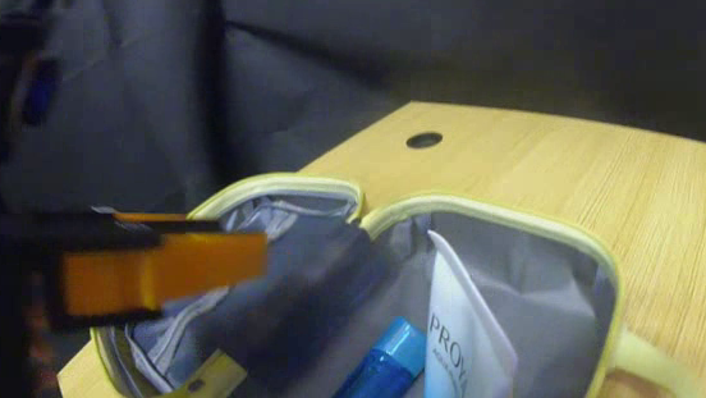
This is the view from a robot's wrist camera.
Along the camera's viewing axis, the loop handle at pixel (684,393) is 135 mm out.
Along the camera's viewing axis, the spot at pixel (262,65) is 840 mm out.
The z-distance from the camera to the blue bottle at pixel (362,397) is 233 mm.
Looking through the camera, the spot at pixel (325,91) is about 798 mm away.
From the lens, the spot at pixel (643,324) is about 231 mm away.
